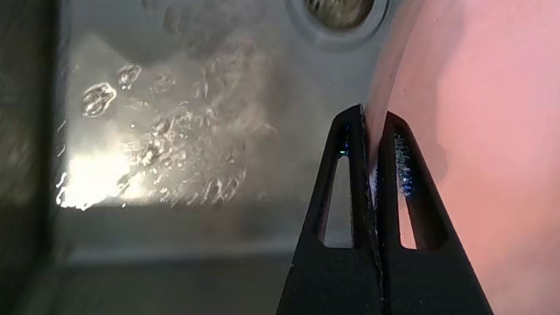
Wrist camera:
[request] Compute the depth of the plate at (529, 116) in camera coordinates. Tell me briefly.
[reply] It's roughly 6.7 inches from the lens.
[request] Please tell me the depth of point (261, 3) as seen from the camera. Tell me briefly.
[reply] 15.5 inches from the camera.
[request] Point (348, 260) to the plate at (529, 116), how far? Tell me briefly.
[reply] My estimate is 5.3 inches.
[request] Determine whether point (28, 89) is positioned at a distance of less than 30 inches from the camera. (Y/N)
[reply] Y.
